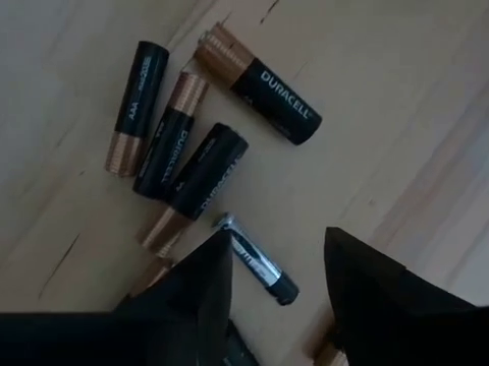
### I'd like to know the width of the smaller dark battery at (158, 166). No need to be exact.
10 millimetres or so.

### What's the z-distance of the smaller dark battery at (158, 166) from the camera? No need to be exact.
It's roughly 107 millimetres from the lens.

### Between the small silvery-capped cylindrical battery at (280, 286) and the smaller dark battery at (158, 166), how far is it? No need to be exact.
That's roughly 63 millimetres.

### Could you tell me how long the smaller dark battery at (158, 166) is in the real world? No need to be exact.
Roughly 42 millimetres at its longest.

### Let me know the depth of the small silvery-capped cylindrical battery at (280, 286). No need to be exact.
Somewhere near 125 millimetres.

